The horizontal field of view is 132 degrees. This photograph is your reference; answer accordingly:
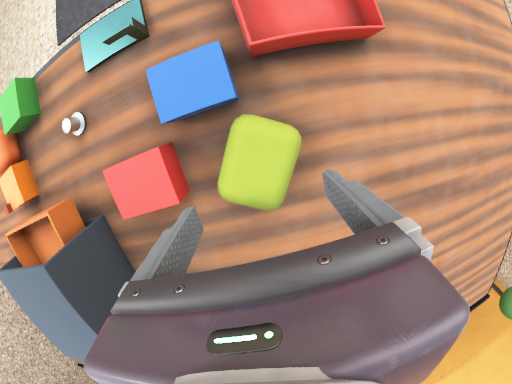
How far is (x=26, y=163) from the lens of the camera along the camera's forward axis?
0.867ft

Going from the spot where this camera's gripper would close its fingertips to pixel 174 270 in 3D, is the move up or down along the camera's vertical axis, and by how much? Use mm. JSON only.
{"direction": "down", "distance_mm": 40}

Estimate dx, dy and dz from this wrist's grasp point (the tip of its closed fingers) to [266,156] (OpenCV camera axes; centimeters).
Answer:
(0.7, -4.4, 3.4)

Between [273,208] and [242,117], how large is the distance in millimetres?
103

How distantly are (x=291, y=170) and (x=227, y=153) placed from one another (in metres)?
0.069

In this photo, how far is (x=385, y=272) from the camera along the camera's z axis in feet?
0.165

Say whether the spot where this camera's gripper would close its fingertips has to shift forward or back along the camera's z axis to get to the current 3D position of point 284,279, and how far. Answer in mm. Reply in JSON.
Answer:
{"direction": "back", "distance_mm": 123}

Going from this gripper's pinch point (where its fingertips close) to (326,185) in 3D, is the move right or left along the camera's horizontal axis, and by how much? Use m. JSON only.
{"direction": "right", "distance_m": 0.052}

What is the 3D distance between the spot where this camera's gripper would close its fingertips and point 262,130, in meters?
0.074

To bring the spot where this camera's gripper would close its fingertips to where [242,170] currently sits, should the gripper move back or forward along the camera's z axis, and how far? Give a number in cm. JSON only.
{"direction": "forward", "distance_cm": 3.9}

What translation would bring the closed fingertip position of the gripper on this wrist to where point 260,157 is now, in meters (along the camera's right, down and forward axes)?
(0.001, -0.043, 0.035)

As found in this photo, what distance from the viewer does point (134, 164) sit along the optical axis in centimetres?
23.2

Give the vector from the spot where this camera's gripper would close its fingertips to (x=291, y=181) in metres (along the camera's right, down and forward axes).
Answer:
(0.043, -0.022, 0.101)

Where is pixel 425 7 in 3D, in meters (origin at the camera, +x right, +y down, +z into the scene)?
(0.266, -0.289, 0.186)

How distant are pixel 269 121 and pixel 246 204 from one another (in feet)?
0.304

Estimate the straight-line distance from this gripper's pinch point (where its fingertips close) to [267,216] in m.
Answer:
0.121

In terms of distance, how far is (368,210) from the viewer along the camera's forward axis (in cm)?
10.2

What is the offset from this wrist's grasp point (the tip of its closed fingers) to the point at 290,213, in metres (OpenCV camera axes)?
(0.044, 0.021, 0.117)

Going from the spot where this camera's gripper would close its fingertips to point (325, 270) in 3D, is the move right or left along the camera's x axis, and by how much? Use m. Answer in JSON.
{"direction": "right", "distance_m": 0.017}

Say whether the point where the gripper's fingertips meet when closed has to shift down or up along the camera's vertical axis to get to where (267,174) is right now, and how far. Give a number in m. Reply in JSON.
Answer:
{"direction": "up", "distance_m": 0.026}
